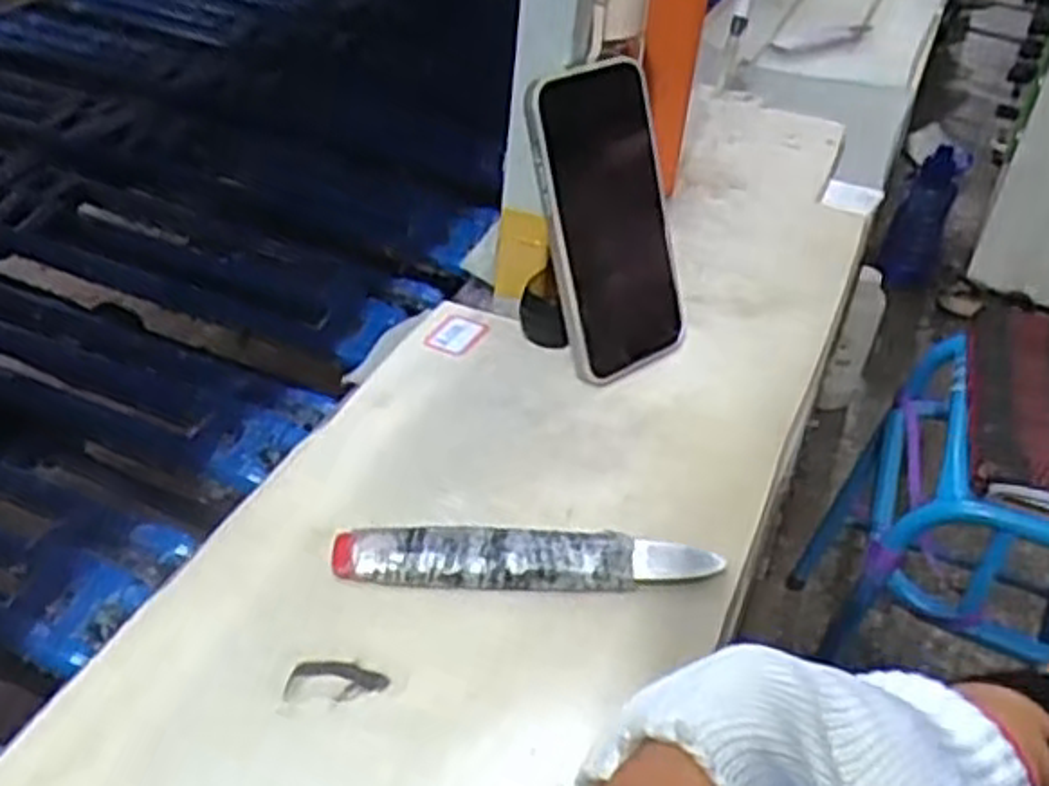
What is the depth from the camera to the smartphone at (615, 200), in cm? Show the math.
Edges: (581, 66), (631, 372)
True size across the view ≈ 16.6 cm
Apparent size = √((631 - 581)² + (372 - 66)²) = 310 px
Focal length ≈ 1070 px
Distance from the camera = focal length × true size / apparent size = 1070 × 16.6 / 310 = 57.3 cm
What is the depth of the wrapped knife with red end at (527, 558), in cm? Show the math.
Edges: (331, 558), (722, 558)
True size across the view ≈ 16.9 cm
Apparent size = 722 - 331 = 391 px
Distance from the camera = focal length × true size / apparent size = 1070 × 16.9 / 391 = 46.2 cm
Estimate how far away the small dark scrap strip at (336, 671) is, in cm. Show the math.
Edges: (286, 680), (390, 683)
True size across the view ≈ 4.0 cm
Apparent size = √((390 - 286)² + (683 - 680)²) = 104 px
Distance from the camera = focal length × true size / apparent size = 1070 × 4.0 / 104 = 41.2 cm
